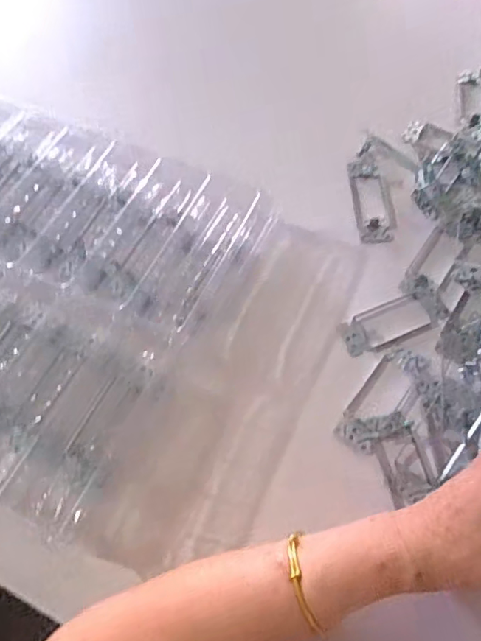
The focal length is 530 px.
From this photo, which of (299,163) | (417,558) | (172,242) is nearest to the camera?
(417,558)

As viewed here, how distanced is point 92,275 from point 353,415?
10.35 inches

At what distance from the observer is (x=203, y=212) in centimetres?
51.9

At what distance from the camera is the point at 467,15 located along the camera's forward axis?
70.5 cm

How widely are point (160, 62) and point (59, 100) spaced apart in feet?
0.516

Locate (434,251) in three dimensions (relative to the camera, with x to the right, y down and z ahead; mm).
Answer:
(198, -70, 524)

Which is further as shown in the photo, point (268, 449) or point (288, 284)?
point (288, 284)

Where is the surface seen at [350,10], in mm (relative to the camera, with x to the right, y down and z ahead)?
(154, -430, 726)

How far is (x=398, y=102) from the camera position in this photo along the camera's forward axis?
730 millimetres

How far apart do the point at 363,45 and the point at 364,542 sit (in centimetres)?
67.1

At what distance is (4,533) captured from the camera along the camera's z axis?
1.344 feet

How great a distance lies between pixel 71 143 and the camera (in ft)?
1.848

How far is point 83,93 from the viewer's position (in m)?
0.810

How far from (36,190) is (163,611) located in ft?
1.304

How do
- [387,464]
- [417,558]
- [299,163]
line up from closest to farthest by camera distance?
1. [417,558]
2. [387,464]
3. [299,163]

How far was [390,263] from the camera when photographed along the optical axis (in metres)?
0.526

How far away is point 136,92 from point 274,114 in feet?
0.692

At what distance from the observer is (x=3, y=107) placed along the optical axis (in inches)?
23.71

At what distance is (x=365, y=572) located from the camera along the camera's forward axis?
324mm

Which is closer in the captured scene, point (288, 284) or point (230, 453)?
point (230, 453)

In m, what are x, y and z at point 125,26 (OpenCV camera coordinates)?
(-0.165, -0.430, 0.800)

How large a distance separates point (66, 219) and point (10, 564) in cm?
29.6

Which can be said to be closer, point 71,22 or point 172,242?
point 172,242
